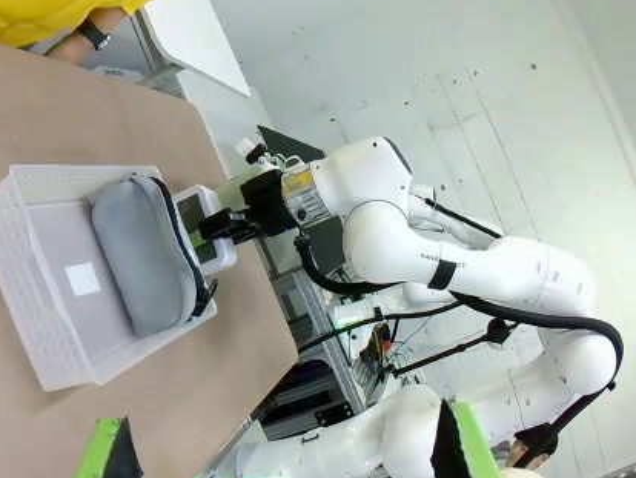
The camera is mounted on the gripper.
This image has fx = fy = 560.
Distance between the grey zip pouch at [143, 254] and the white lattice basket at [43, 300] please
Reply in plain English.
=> The 3D distance between the grey zip pouch at [143, 254] and the white lattice basket at [43, 300] comes to 191 millimeters.
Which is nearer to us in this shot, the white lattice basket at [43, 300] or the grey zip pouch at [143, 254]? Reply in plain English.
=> Between the grey zip pouch at [143, 254] and the white lattice basket at [43, 300], the nearer to the camera turns out to be the white lattice basket.
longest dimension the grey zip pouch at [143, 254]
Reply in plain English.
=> The longest measurement of the grey zip pouch at [143, 254] is around 187 millimeters.
